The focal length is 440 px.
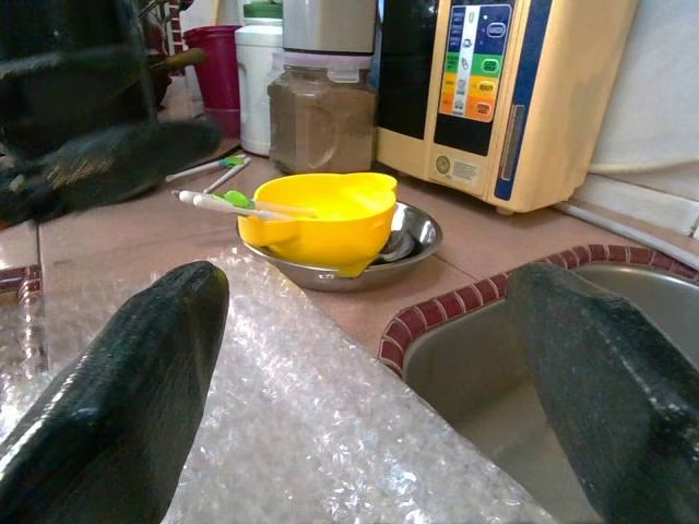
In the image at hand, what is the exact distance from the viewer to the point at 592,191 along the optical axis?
1.653 ft

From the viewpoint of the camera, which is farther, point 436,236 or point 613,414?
point 436,236

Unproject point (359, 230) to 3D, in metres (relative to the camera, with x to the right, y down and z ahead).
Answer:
(0.009, -0.017, 0.300)

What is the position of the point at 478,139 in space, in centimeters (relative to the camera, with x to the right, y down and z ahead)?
(12.8, -11.4, 42.6)

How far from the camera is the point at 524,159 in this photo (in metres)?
0.399

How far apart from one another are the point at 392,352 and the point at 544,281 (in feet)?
0.627

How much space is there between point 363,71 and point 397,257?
0.882 ft

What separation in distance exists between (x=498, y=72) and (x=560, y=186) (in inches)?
5.07

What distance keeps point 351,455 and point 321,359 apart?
45 millimetres

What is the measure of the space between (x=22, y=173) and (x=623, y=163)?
528 mm

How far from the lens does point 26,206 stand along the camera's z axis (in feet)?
0.571

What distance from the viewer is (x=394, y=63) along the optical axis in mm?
499

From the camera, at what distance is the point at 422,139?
48.5 centimetres

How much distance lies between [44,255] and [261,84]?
35.5 centimetres

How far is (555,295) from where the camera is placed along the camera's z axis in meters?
0.081

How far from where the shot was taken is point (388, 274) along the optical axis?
0.311 m

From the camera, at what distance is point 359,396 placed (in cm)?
15.8

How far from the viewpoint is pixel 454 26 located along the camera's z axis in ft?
1.380

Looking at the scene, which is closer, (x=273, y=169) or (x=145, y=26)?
(x=145, y=26)

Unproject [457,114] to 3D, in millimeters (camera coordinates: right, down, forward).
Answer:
(111, -142, 440)

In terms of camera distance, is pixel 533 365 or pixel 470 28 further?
pixel 470 28

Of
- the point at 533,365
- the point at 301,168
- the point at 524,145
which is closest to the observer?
the point at 533,365

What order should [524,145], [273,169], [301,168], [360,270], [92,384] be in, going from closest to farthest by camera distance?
[92,384] → [360,270] → [524,145] → [301,168] → [273,169]
